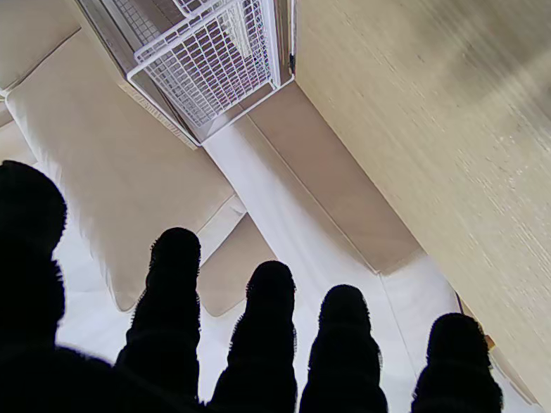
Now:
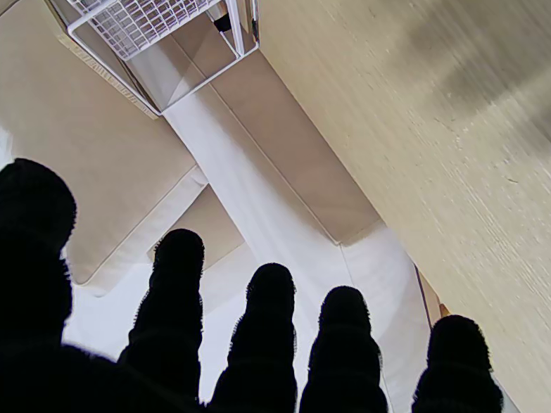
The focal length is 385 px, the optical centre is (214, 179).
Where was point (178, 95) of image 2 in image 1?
[217, 126]
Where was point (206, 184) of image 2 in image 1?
[245, 213]
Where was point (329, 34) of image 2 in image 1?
[373, 74]
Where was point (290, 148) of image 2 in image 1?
[328, 176]
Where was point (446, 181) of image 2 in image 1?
[497, 218]
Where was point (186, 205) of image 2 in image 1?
[226, 234]
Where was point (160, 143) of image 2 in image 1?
[199, 172]
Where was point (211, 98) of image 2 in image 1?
[249, 129]
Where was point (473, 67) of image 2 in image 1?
[525, 115]
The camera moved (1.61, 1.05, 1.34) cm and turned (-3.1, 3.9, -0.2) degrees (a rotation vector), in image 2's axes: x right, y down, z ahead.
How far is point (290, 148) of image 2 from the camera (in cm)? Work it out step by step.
Match in image 1: (328, 176)
Lens distortion: small
With the camera's turn undone = (328, 176) rotated by (3.1, -3.9, 0.2) degrees = (300, 156)
Disparity in x = 300 - 290 = 10 px
Pixels from centre = 300 - 214 = 86 px
Depth = (focal length * move right - pixels from centre * move ahead) / disparity = (385 * 1.61 - 86 * 1.34) / 10 = (619.85 - 115.24) / 10 = 504.61 / 10 = 50.5 cm
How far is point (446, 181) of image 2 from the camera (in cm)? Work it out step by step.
Match in image 1: (497, 218)
Lens distortion: small
With the camera's turn undone = (497, 218) rotated by (3.1, -3.9, 0.2) degrees = (457, 197)
Disparity in y = 197 - 181 = 16 px
Pixels from centre = 197 - 179 = 18 px
Depth = (focal length * move down - pixels from centre * move ahead) / disparity = (385 * 1.05 - 18 * 1.34) / 16 = (404.25 - 24.12) / 16 = 380.13 / 16 = 23.8 cm
